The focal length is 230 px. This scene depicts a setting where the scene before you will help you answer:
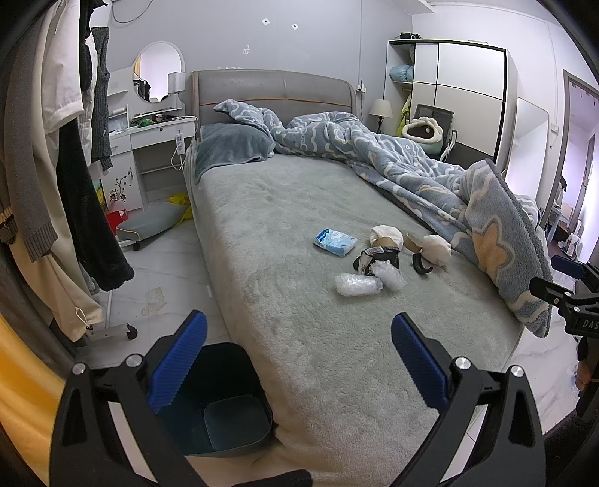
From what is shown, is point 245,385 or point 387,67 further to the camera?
point 387,67

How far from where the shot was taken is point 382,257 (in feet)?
1.172

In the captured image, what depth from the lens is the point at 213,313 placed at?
2.706 feet

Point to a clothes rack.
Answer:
[56, 169]

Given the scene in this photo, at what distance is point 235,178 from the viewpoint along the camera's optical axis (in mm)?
803

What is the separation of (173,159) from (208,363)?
1550 mm

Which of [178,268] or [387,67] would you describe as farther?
[387,67]

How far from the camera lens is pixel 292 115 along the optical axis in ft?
5.581

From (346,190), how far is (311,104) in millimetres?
1488

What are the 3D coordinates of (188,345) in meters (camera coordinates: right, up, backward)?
(-0.048, -0.043, -0.086)

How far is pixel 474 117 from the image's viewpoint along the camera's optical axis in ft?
4.577

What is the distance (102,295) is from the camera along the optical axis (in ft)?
2.559

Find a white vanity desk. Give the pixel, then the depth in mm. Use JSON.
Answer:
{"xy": [150, 150], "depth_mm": 1407}

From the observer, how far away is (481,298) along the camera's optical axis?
1.080 feet

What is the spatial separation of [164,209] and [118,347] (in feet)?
3.208

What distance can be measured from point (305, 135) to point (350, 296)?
98.9 centimetres

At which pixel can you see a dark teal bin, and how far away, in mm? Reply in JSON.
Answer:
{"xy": [221, 401], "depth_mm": 529}

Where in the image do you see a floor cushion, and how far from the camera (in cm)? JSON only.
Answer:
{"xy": [154, 223], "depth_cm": 119.4}

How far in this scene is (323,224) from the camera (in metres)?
0.529

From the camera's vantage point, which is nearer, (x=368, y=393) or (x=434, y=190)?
(x=368, y=393)

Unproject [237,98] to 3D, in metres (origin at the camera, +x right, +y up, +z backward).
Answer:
(-0.468, 1.155, -1.460)
